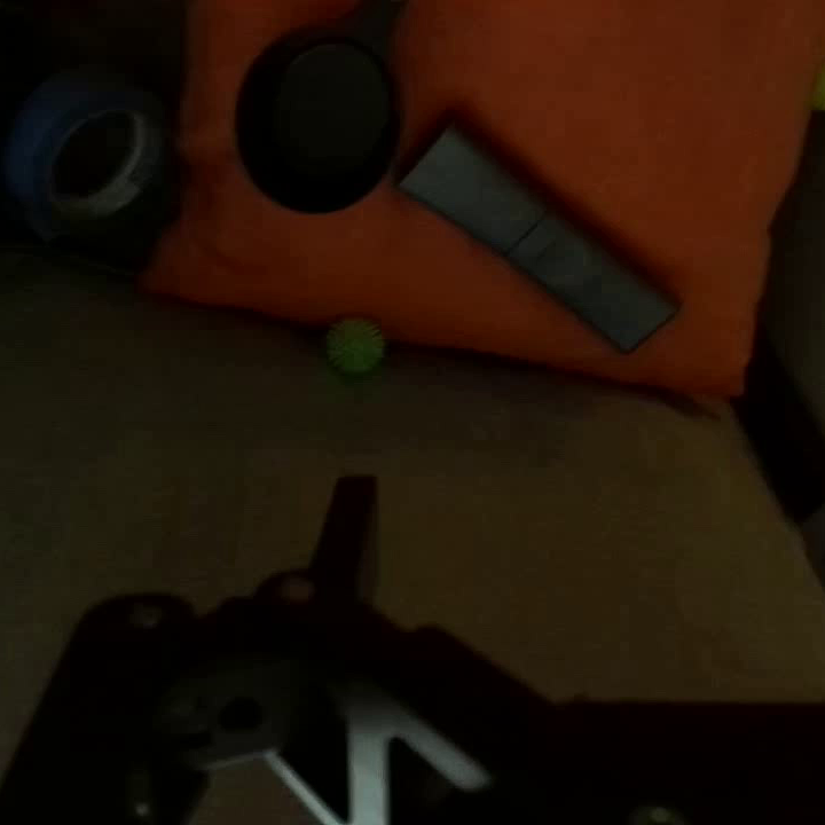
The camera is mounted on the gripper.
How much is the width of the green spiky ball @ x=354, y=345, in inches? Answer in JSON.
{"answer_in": 1.6}

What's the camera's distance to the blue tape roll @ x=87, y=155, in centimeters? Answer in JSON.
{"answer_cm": 54.9}

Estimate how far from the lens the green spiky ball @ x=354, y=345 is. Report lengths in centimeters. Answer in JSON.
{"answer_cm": 54.5}

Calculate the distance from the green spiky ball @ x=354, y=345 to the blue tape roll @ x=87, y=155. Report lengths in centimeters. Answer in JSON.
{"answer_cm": 21.4}

